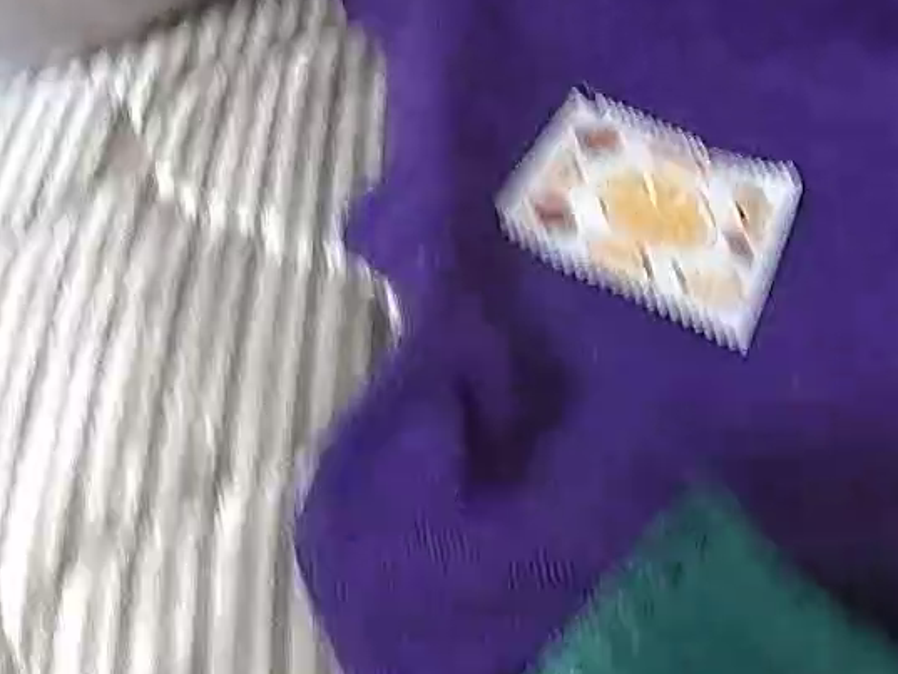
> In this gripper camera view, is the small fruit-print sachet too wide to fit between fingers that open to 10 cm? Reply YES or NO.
NO
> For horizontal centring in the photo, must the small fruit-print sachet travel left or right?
left
